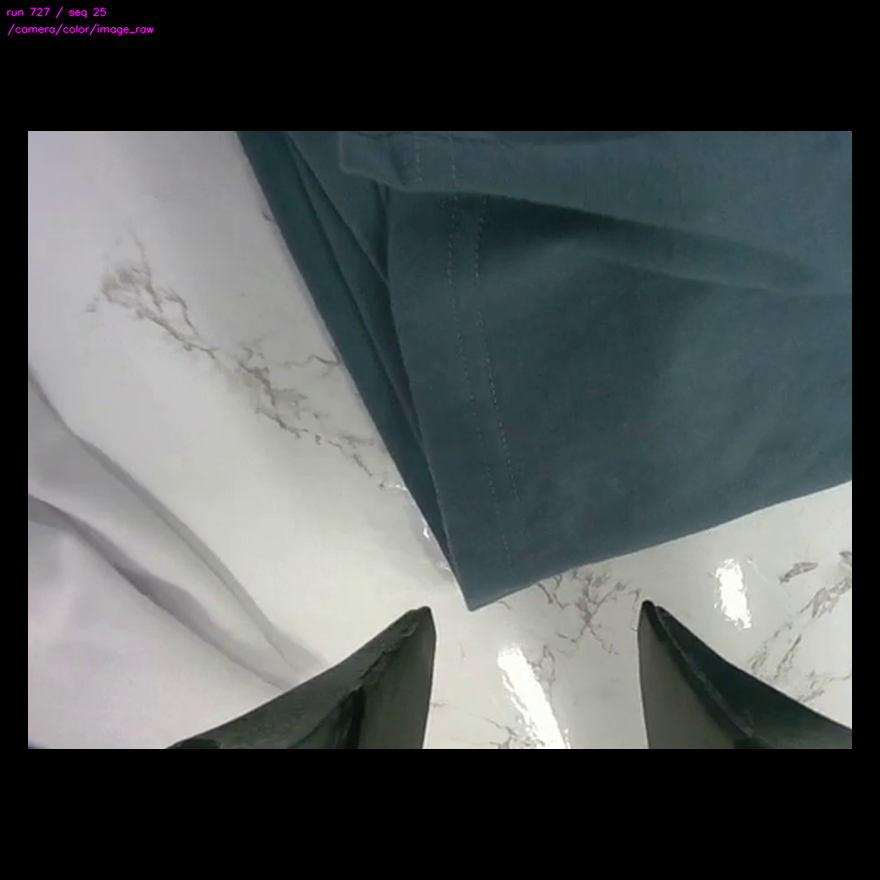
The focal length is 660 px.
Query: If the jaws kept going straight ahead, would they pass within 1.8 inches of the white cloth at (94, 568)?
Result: No.
